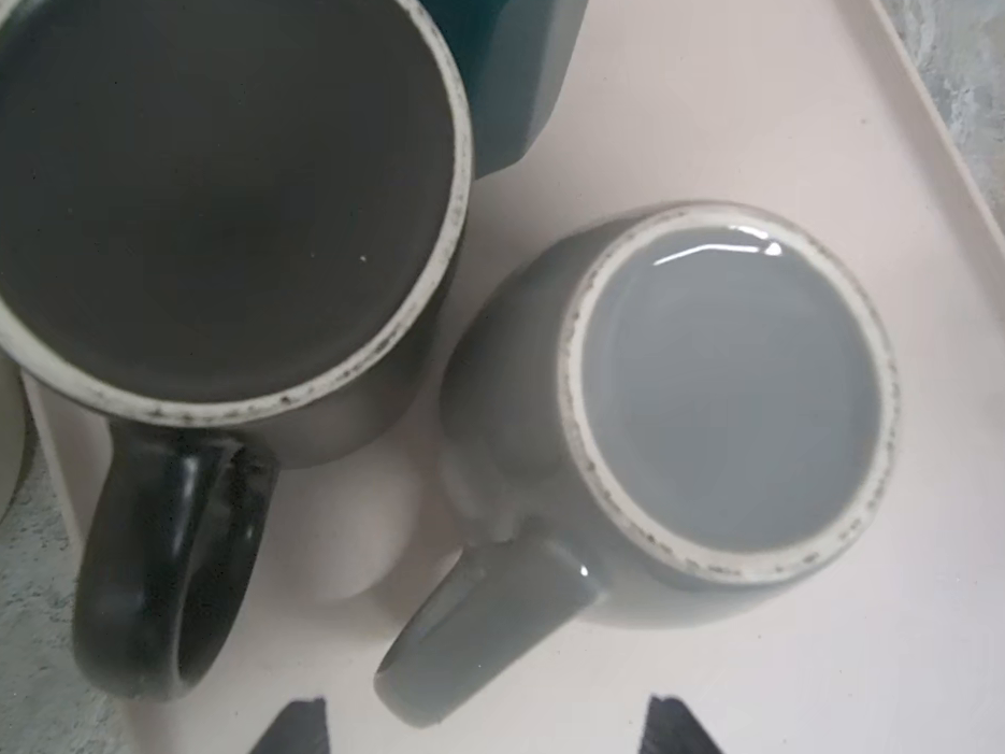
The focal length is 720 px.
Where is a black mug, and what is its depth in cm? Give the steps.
Pixel: (202, 143)
Edge pixels: (8, 354), (464, 206)
Apparent size = sqrt((464 - 8)^2 + (354 - 206)^2) = 479 px
Actual size: about 6.6 cm
Depth = focal length * actual size / apparent size = 720 * 6.6 / 479 = 9.9 cm
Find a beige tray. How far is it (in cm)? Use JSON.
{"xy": [962, 708], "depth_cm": 19.7}
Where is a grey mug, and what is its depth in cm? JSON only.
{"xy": [668, 381], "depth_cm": 9.8}
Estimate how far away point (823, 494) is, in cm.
9.7
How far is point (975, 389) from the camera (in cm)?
21.7
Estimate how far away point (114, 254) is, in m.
0.105
